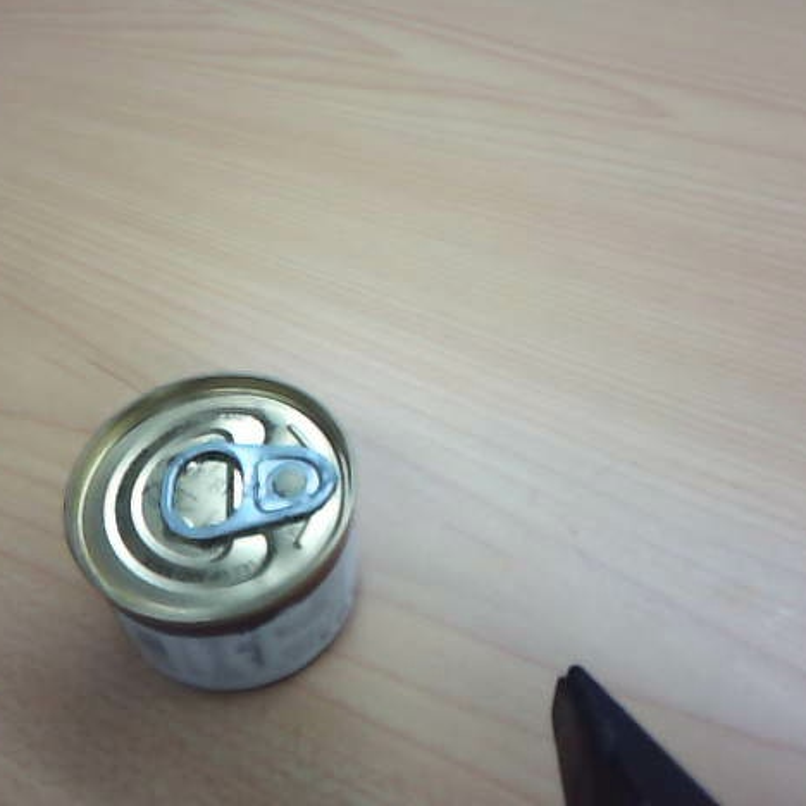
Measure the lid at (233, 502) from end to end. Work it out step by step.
True size ~ 5.3 cm
Edges: (66, 502), (350, 502)
Apparent size = 350 - 66 = 284 px
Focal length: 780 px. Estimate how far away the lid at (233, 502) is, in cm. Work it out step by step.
Depth = focal length * true size / apparent size = 780 * 5.3 / 284 = 14.6 cm
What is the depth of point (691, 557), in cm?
17.8
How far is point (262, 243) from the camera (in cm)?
25.6
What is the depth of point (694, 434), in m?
0.199
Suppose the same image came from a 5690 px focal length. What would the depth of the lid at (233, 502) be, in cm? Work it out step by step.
Depth = focal length * true size / apparent size = 5690 * 5.3 / 284 = 106.2 cm
